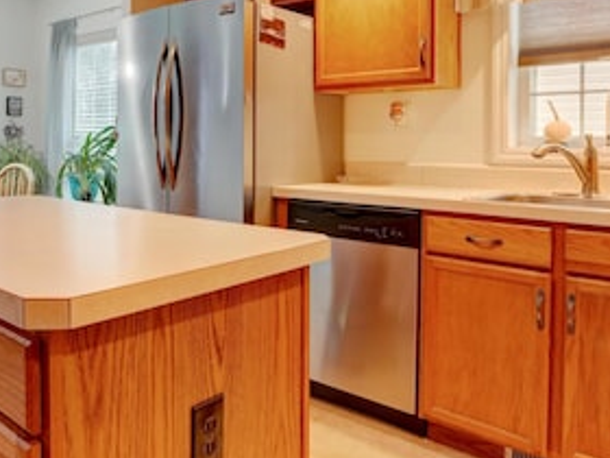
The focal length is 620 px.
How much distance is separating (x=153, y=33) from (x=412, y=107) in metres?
1.28

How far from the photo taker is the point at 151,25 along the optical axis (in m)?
2.82

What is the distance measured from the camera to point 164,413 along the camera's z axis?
3.14 ft

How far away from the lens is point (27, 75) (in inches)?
202

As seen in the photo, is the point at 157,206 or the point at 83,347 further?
the point at 157,206

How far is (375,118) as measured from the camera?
310 centimetres

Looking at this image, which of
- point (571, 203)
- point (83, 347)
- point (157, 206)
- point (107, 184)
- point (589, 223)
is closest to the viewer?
point (83, 347)

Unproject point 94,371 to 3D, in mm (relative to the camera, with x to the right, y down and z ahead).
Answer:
(-291, 193, 843)

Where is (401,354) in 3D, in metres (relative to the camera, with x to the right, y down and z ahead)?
(0.34, 0.45, 2.45)

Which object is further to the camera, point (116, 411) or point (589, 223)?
point (589, 223)

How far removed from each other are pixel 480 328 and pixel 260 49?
4.53 feet

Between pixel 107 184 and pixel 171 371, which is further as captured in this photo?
pixel 107 184

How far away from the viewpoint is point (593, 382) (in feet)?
6.76

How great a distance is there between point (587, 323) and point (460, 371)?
459mm

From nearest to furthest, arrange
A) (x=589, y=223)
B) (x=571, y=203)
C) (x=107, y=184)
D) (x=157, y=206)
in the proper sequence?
(x=589, y=223)
(x=571, y=203)
(x=157, y=206)
(x=107, y=184)

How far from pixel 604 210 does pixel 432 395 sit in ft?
2.88

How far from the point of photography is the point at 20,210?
1.66 metres

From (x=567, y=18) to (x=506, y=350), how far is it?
1393 mm

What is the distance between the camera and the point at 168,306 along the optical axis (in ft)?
3.08

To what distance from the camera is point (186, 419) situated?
996mm

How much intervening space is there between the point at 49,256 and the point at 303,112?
2.03 m

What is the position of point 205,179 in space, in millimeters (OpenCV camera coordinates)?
(-447, -222, 2687)

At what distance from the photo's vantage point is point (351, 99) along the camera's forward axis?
10.4 ft
